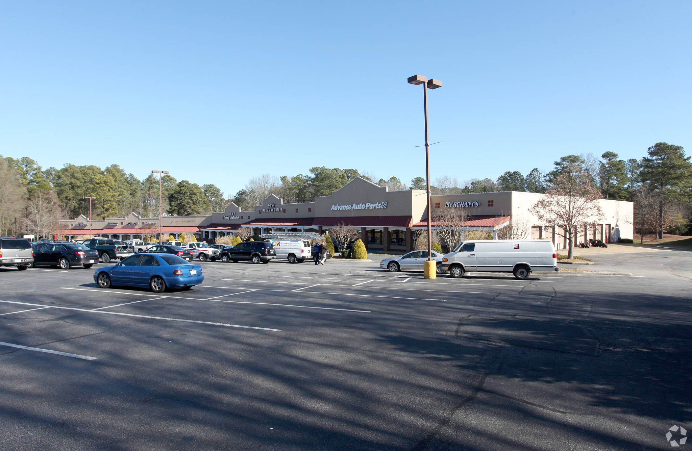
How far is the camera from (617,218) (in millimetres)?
57344

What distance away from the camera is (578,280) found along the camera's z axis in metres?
19.2

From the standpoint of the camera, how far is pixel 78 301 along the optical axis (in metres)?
13.3

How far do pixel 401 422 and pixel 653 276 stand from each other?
2387 cm

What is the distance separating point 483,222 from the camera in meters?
37.3

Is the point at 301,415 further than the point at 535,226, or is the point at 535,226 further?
the point at 535,226

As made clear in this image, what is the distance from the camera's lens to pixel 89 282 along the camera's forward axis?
18219mm

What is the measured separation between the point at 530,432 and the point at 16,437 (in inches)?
224

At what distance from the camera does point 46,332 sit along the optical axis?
366 inches

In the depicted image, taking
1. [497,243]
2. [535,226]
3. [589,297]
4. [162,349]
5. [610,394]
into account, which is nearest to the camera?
[610,394]

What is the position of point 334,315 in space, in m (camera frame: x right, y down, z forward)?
(-0.32, 2.40, 11.11)

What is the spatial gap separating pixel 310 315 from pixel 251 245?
20840mm

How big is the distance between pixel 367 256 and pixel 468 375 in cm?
3245

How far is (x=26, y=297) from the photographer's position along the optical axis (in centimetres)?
1427

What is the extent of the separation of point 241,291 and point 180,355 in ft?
27.2

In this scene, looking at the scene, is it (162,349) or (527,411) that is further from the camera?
(162,349)

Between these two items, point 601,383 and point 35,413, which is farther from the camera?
point 601,383

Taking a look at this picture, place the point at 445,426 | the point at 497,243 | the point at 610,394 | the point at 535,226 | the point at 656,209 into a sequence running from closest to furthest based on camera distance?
the point at 445,426, the point at 610,394, the point at 497,243, the point at 535,226, the point at 656,209

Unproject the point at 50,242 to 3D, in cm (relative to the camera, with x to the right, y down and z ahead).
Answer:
(-2491, 139, 3491)

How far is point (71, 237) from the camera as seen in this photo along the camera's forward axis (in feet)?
243

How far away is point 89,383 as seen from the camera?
20.4 ft

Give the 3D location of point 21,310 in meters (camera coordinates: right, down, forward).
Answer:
(-9.24, 2.44, 11.82)

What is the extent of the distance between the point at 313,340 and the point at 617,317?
26.1 ft
